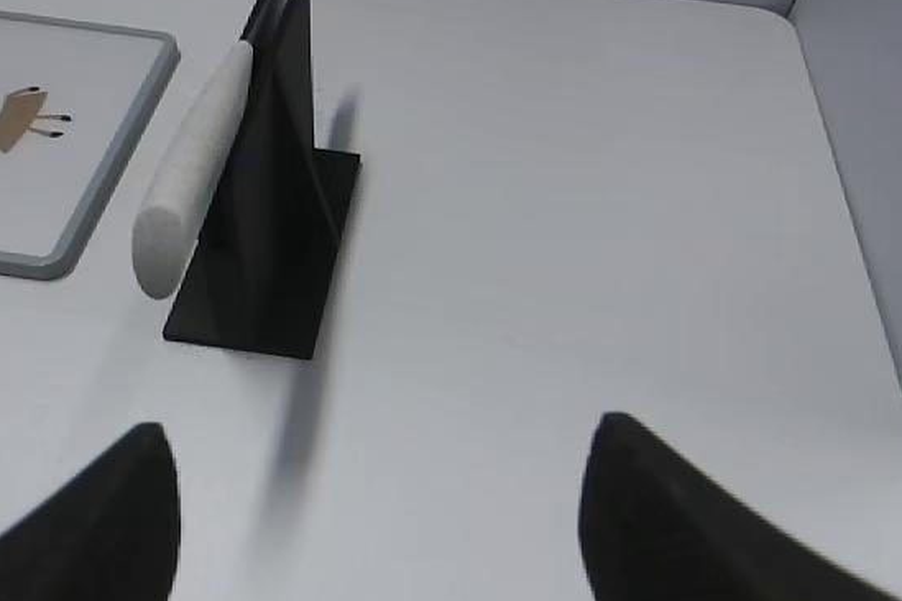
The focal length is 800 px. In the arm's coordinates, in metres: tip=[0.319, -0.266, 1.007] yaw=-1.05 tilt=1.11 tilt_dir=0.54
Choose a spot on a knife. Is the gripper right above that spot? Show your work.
Knife: at (191, 163)
Spot straight below the gripper: below the image
Offset right in the image ≈ -0.070 m
Offset up in the image ≈ 0.168 m
Image right, in the arm's axes = (cos(yaw), sin(yaw)) = (cos(-1.05), sin(-1.05)) = (0.498, -0.867)
Image up, in the arm's axes = (-sin(yaw), cos(yaw)) = (0.867, 0.498)
Move = offset right * image right + offset up * image up = -0.070 * (0.498, -0.867) + 0.168 * (0.867, 0.498) = (0.111, 0.144) m
Target = tip + move = (0.319, -0.266) + (0.111, 0.144) = (0.430, -0.122) m
Length of the move = sqrt(0.111^2 + 0.144^2) = 0.182 m
Lined up (within 0.02 m)? 0.182 >= 0.02, so no
